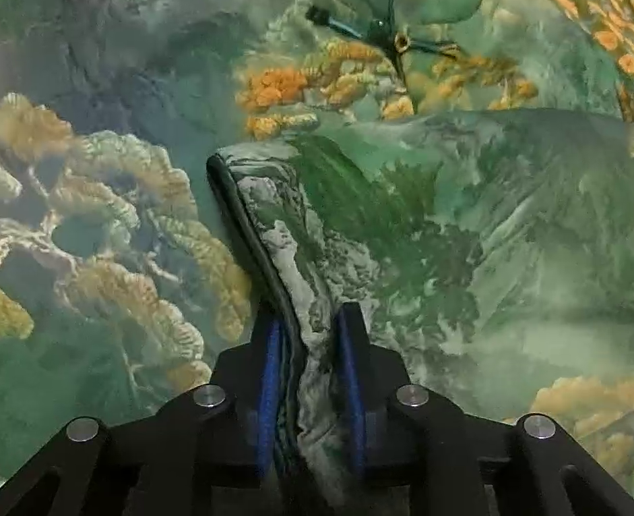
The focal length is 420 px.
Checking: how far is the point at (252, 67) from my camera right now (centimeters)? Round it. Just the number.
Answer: 14
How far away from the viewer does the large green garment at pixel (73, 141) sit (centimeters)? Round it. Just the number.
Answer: 10
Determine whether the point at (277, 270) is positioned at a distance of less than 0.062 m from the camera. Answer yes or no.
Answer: No
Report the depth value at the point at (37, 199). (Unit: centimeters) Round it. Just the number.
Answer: 9
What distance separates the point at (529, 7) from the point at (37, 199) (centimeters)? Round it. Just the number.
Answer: 30
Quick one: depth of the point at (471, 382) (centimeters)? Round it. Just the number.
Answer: 12
